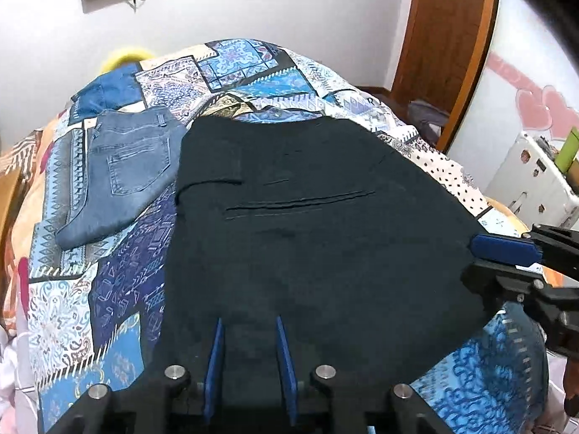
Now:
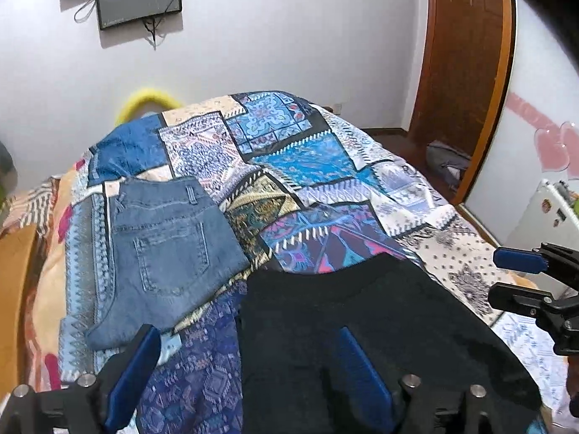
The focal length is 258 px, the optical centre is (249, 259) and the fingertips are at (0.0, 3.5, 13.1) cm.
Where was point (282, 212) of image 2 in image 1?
[236, 114]
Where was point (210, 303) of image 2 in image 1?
[167, 187]
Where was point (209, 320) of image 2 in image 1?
[164, 198]
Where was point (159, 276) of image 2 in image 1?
[126, 181]
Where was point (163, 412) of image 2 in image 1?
[112, 281]
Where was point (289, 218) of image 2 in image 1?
[241, 117]
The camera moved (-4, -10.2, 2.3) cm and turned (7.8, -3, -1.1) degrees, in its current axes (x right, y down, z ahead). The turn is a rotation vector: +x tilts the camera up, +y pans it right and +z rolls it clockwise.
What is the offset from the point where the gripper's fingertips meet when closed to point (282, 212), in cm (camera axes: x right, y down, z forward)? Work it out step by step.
Match in image 1: (236, 114)
Lens distortion: too large to triangulate
Depth by eye ≈ 33.5 cm
Right of the camera ≈ 4.4 cm
Down from the camera ≈ -6.2 cm
Offset = (right, down, depth) - fingertips = (4.4, -6.2, 33.5) - (0.0, 3.5, 13.1) = (4.4, -9.7, 20.4) cm
Between the fingers? no
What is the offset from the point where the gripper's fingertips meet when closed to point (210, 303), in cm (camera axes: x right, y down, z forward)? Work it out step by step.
Match in image 1: (167, 187)
Lens distortion: small
Corrected for the turn = (167, 187) rotated by (-7.8, 3, 1.1) degrees = (185, 223)
Parallax in y = 223 - 303 = -80 px
Pixels from centre = 223 - 259 = -36 px
Depth = (focal length * move down - pixels from centre * move ahead) / parallax = (258 * (-10.2) - (-36) * 2.3) / (-80) = (-2631.6 - (-82.8)) / (-80) = -2548.8 / (-80) = 31.9 cm
Right of the camera = (x - centre x) * depth / focal length = (210 - 249) * 31.9 / 258 = -4.8 cm
Down from the camera = (y - centre y) * depth / focal length = (303 - 259) * 31.9 / 258 = 5.4 cm
Offset = (right, down, depth) - fingertips = (-4.8, 5.4, 31.9) - (0.0, 3.5, 13.1) = (-4.8, 1.9, 18.8) cm
Between the fingers? no
